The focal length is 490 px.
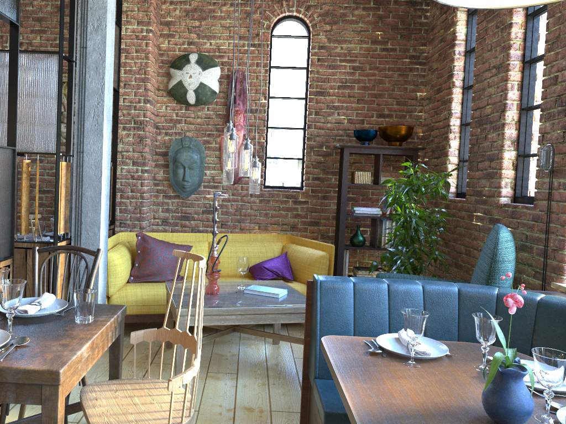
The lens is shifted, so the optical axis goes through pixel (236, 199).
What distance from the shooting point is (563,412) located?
1.39 m

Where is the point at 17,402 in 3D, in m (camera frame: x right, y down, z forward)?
(-0.65, 0.60, 1.44)

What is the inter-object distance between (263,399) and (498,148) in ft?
7.48

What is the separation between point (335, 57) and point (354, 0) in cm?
59

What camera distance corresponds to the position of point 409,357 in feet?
5.93

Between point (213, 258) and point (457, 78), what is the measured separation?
2.65 m

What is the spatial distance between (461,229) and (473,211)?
0.83 feet

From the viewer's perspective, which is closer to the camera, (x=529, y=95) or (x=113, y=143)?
(x=529, y=95)

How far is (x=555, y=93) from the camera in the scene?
8.94 feet

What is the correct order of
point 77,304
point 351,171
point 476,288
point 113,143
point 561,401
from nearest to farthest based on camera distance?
1. point 561,401
2. point 77,304
3. point 476,288
4. point 113,143
5. point 351,171

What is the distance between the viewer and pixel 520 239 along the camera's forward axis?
9.85 ft

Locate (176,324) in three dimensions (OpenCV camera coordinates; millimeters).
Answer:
(-250, 523, 2038)

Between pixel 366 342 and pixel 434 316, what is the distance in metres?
0.59

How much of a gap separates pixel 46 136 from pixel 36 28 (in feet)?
7.62

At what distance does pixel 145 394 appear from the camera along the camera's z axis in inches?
75.6

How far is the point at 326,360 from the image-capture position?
184 cm

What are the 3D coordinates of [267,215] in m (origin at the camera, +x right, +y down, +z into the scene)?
(0.31, 0.16, 4.96)

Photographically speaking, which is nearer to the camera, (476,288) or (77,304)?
(77,304)

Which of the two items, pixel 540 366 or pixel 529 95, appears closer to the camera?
pixel 540 366

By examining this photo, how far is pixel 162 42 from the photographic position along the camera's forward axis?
492 centimetres

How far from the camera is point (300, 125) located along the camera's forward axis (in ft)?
16.5

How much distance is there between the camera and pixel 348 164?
180 inches

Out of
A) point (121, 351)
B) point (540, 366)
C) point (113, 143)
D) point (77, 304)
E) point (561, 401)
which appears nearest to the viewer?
point (540, 366)
